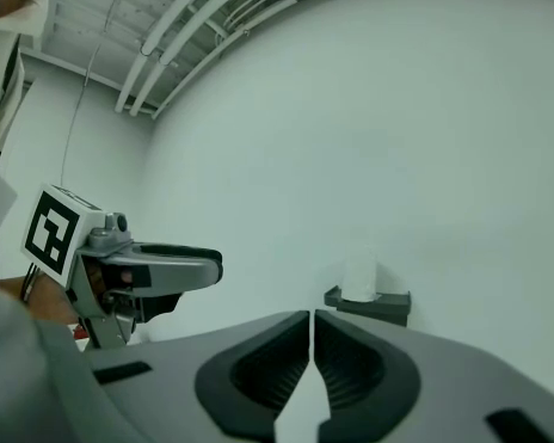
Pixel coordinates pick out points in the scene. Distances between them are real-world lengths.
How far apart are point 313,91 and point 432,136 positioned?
405 mm

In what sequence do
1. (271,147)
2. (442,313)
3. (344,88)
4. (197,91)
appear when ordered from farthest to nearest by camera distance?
(197,91) → (271,147) → (344,88) → (442,313)

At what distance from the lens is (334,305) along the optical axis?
307mm

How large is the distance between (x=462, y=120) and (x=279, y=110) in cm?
56.4

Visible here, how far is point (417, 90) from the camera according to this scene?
31.7cm

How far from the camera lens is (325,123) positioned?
474 millimetres

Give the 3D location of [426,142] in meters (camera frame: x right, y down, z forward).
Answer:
(0.333, -0.185, 0.303)

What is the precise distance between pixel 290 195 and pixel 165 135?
151.6cm

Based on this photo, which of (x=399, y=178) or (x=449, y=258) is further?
(x=399, y=178)

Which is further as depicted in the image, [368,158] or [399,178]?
[368,158]

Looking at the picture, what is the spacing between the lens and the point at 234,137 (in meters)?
0.730

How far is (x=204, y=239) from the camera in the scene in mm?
757

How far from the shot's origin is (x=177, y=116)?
1324 millimetres

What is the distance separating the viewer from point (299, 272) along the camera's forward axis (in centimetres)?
46.6

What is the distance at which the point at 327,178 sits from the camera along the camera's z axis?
44.9 centimetres

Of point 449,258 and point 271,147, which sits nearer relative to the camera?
point 449,258

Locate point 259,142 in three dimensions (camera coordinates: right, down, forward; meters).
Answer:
(-0.068, -0.283, 0.629)

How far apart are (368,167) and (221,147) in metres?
0.645

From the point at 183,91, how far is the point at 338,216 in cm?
182.3

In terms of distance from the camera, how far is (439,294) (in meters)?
0.258

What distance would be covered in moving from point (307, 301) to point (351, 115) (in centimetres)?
52.1

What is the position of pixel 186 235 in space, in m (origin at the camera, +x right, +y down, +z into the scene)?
(-0.441, 0.069, 0.862)

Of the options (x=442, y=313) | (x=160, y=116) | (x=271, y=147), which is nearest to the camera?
(x=442, y=313)
